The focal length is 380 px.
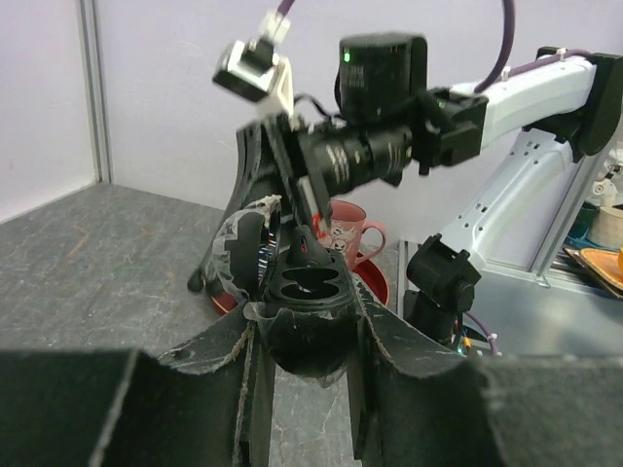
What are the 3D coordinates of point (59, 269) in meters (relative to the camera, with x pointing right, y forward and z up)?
(-0.396, 0.581, -0.053)

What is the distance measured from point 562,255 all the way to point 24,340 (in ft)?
3.40

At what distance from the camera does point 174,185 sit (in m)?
0.90

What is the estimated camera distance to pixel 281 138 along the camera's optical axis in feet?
0.91

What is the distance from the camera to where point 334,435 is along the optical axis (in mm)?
409

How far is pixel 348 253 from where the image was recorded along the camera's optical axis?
0.64m

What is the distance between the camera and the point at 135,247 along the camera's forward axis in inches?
26.22

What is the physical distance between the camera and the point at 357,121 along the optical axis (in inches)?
12.26

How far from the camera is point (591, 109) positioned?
43.6 cm

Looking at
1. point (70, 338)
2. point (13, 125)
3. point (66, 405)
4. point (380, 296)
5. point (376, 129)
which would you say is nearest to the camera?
point (66, 405)

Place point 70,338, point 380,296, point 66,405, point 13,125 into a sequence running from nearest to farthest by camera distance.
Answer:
1. point 66,405
2. point 70,338
3. point 380,296
4. point 13,125

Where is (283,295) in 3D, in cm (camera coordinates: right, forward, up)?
(-0.9, 10.2, -1.6)

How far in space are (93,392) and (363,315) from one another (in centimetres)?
7.7

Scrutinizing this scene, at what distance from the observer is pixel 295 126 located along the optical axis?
0.27 metres

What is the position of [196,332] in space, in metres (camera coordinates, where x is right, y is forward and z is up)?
(-0.163, 0.511, -0.131)

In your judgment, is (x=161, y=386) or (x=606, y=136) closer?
(x=161, y=386)

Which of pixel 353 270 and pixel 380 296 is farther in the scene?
pixel 353 270

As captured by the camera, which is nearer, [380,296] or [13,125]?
[380,296]

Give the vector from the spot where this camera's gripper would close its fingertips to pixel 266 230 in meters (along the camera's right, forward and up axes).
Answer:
(-0.013, -0.039, 0.020)

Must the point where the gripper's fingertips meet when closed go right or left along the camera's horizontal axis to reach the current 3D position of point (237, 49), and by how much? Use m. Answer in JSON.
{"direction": "left", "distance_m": 0.055}

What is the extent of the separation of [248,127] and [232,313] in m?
0.21

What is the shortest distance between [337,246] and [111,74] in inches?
25.04

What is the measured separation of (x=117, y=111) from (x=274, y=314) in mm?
928

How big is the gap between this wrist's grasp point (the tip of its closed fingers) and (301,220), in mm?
144

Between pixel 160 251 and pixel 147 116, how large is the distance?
35.8cm

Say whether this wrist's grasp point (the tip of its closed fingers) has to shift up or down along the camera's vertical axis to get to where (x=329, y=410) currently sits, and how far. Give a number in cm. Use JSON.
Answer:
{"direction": "down", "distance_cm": 18.2}

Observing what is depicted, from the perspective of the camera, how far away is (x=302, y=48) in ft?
2.38
